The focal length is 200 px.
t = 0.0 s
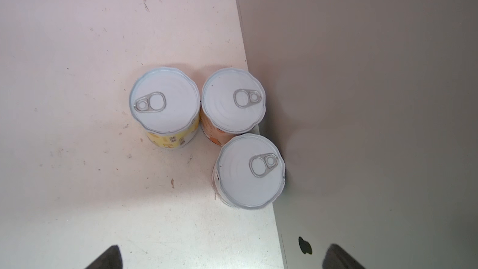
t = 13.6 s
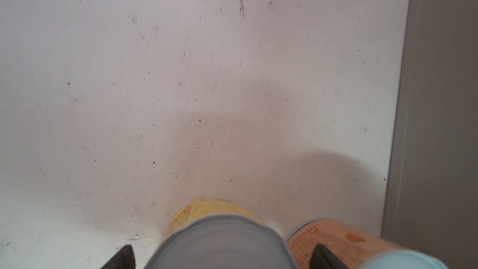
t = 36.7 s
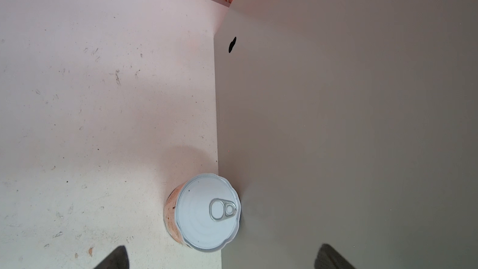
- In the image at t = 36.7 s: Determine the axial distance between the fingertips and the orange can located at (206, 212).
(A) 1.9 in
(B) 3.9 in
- (B)
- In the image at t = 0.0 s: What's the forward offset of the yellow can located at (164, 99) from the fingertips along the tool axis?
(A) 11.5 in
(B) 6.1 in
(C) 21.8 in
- (B)
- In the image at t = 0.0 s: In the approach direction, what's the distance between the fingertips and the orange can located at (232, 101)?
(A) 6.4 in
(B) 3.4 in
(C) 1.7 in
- (A)
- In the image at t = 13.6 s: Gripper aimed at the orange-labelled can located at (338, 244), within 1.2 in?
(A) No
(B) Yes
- (A)
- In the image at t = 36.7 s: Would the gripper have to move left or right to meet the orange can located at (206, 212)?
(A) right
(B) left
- (B)
